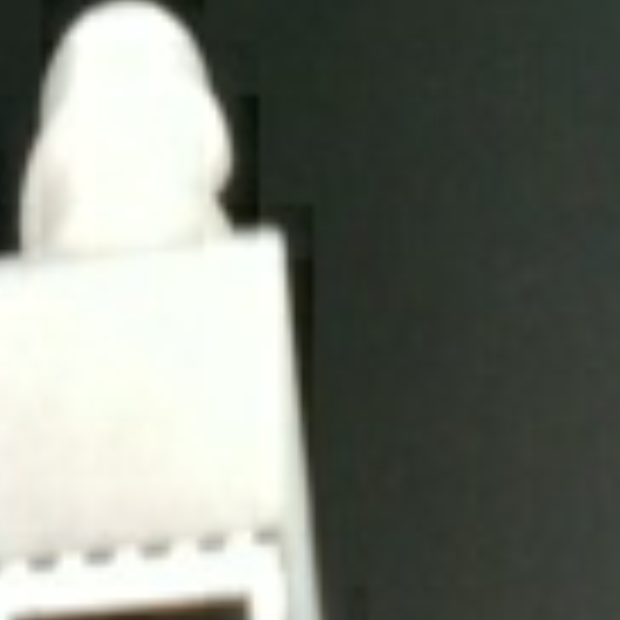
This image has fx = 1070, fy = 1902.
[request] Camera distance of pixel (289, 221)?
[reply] 14.6 cm
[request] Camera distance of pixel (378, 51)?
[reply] 15.9 cm
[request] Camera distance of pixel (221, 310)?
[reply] 10.1 cm
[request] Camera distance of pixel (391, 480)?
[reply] 13.2 cm
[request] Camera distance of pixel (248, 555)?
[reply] 9.5 cm
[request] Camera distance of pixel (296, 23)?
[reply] 16.0 cm
